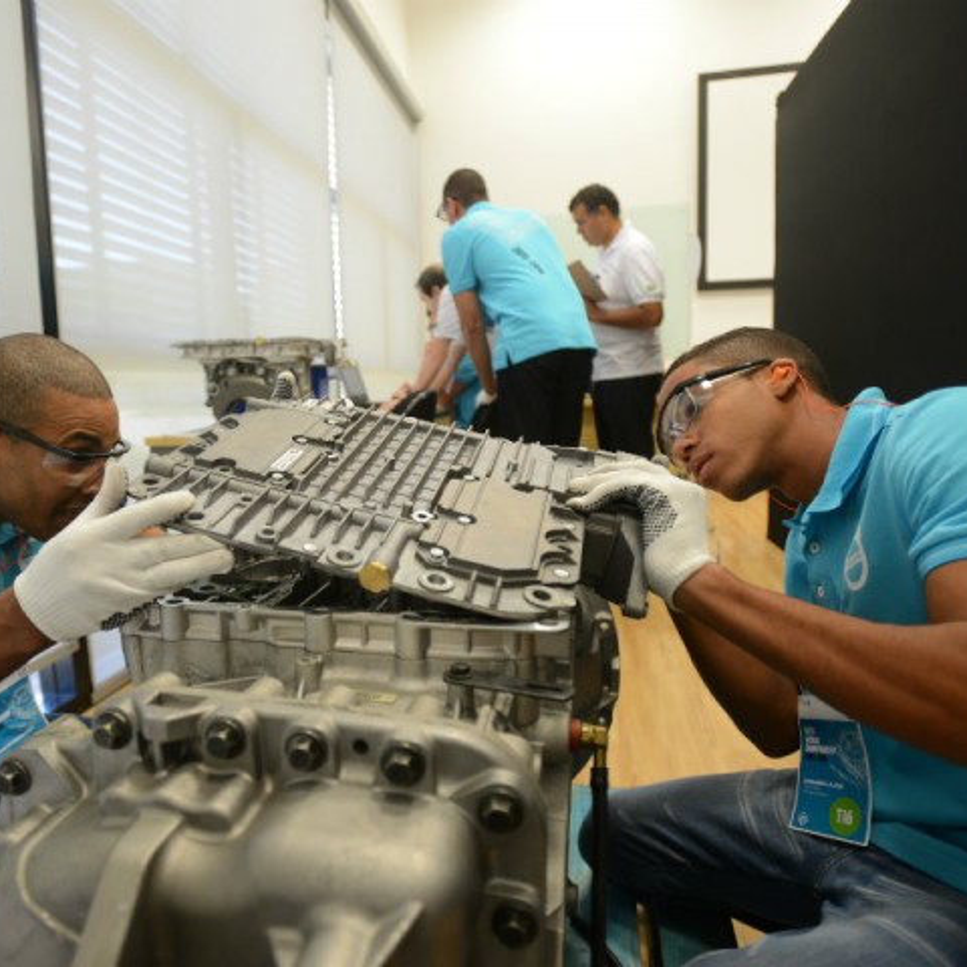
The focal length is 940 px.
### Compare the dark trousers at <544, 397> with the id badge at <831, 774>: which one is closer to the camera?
The id badge

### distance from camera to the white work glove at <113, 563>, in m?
0.821 metres

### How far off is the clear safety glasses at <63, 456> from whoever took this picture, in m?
1.018 metres

